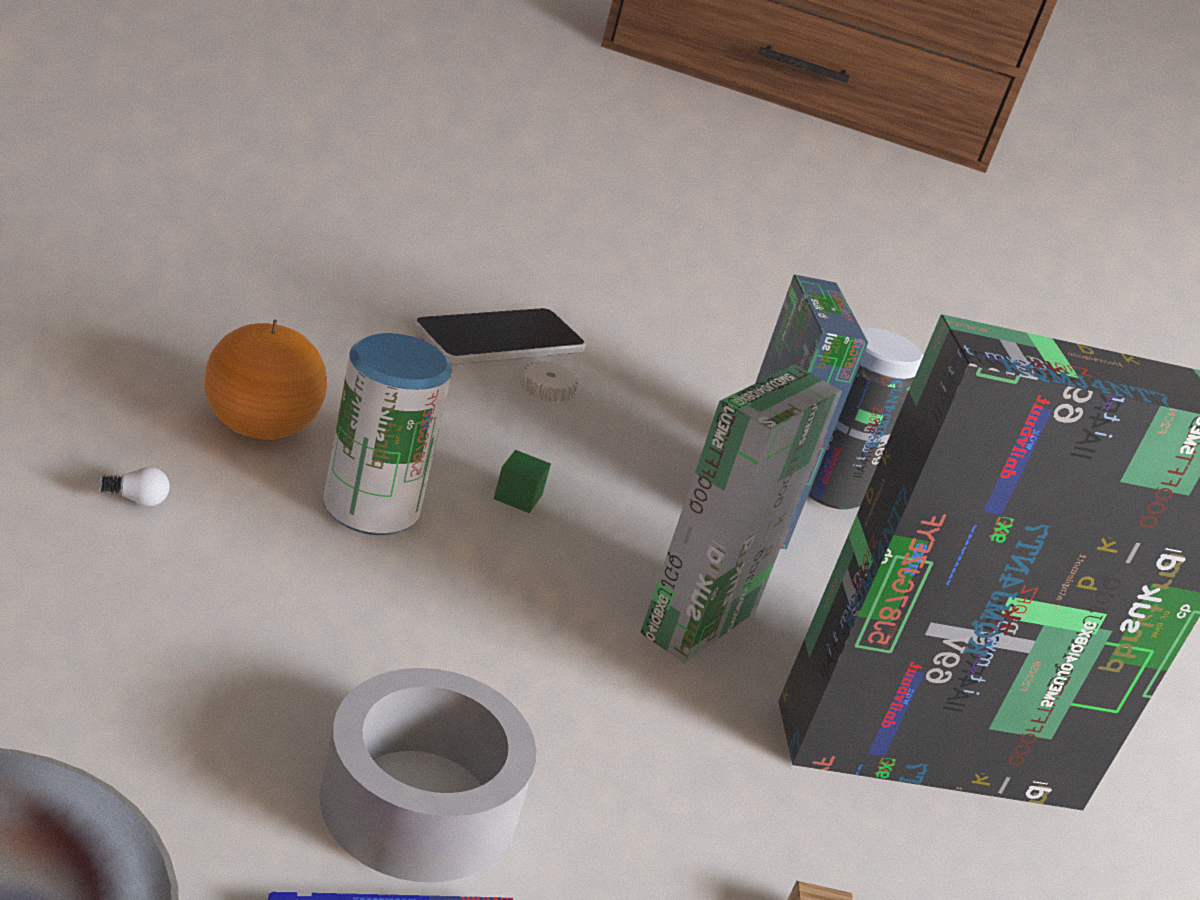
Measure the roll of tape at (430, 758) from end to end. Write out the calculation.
Actual size ≈ 11.4 cm
Endpoints: (400, 878), (452, 672)
Apparent size = √((452 - 400)² + (878 - 672)²) = 212 px
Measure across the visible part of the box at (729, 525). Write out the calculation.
Actual size ≈ 20.1 cm
Endpoints: (678, 658), (792, 365)
Apparent size = √((792 - 678)² + (658 - 365)²) = 314 px
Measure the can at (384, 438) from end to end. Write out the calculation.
Actual size ≈ 13.3 cm
Endpoints: (366, 533), (405, 335)
Apparent size = √((405 - 366)² + (533 - 335)²) = 202 px
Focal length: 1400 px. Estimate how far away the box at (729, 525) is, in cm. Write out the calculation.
Distance = focal length · actual size / apparent size = 1400 · 20.1 / 314 = 89.6 cm
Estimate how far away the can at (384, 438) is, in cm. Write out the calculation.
Distance = focal length · actual size / apparent size = 1400 · 13.3 / 202 = 92.2 cm
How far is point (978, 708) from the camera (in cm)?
82.7
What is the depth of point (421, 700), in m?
0.758
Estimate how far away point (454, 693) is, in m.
0.756
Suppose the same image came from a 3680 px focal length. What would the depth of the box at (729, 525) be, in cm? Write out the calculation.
Distance = focal length · actual size / apparent size = 3680 · 20.1 / 314 = 235.6 cm
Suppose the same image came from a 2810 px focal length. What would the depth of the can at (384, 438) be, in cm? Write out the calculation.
Distance = focal length · actual size / apparent size = 2810 · 13.3 / 202 = 185.0 cm
